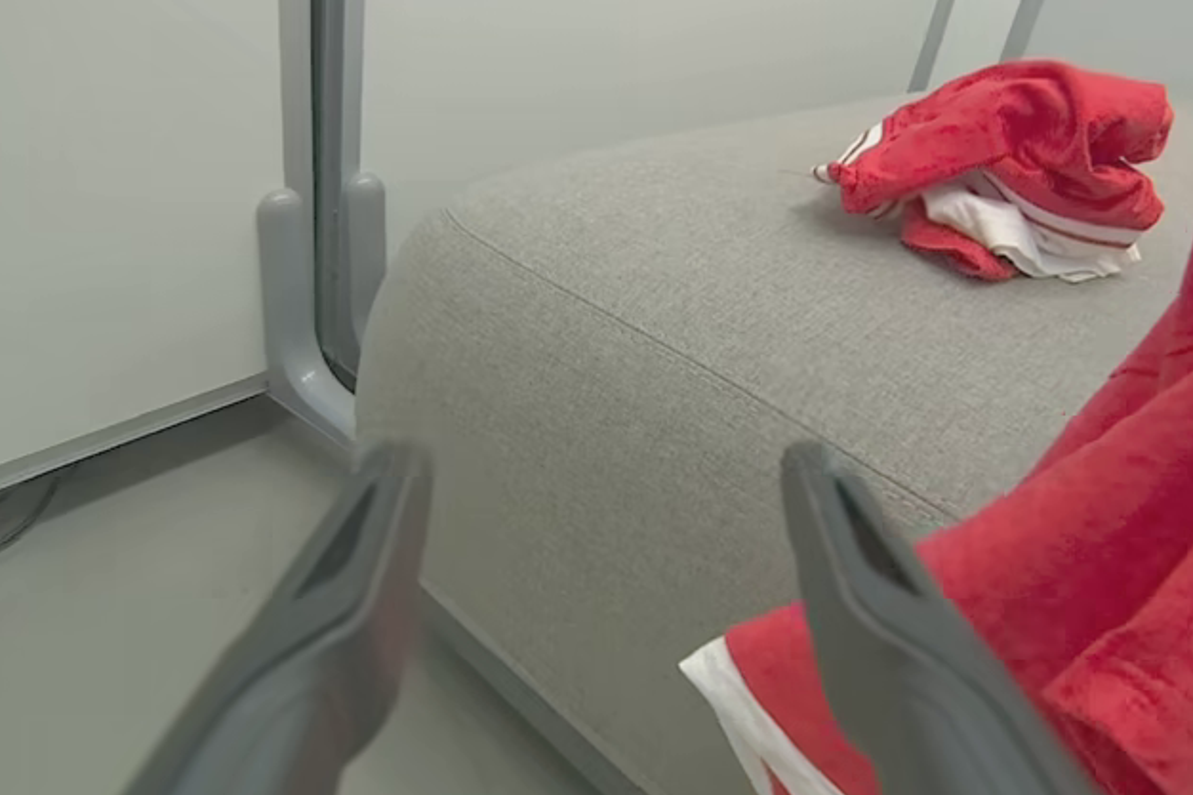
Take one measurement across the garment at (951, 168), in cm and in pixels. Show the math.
Real span ≈ 14.7 cm
Opposite edges: (820, 166), (1138, 173)
Span in pixels = √((1138 − 820)² + (173 − 166)²) = 318 px
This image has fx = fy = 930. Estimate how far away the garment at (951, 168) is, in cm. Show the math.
Distance from the camera = focal length × real span ÷ span in pixels = 930 × 14.7 ÷ 318 = 43.0 cm
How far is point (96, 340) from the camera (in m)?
0.668
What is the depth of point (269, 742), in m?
0.069
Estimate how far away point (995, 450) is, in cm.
35.4
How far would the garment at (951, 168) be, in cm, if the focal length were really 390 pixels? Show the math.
Distance from the camera = focal length × real span ÷ span in pixels = 390 × 14.7 ÷ 318 = 18.0 cm
